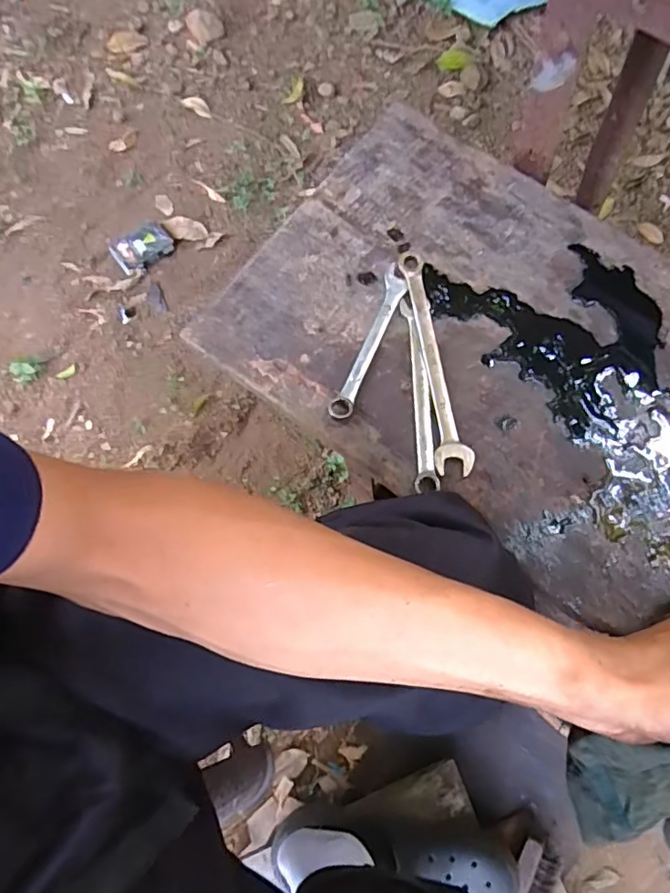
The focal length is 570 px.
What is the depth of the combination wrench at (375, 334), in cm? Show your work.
Edges: (400, 272), (336, 421)
Real span across the view ≈ 12.8 cm
Span in the image = √((400 − 336)² + (421 − 272)²) = 162 px
Depth = focal length × real span ÷ span in the image = 570 × 12.8 ÷ 162 = 45.0 cm
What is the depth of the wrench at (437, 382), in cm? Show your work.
Edges: (419, 259), (437, 486)
Real span across the view ≈ 17.5 cm
Span in the image = √((437 − 419)² + (486 − 259)²) = 228 px
Depth = focal length × real span ÷ span in the image = 570 × 17.5 ÷ 228 = 43.8 cm
